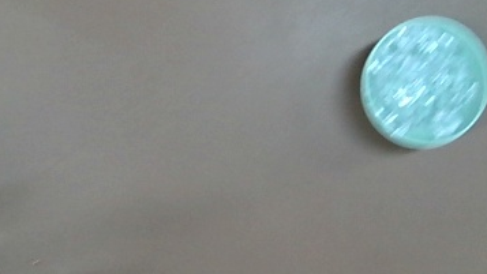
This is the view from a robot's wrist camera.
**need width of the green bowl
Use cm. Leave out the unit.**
14.2

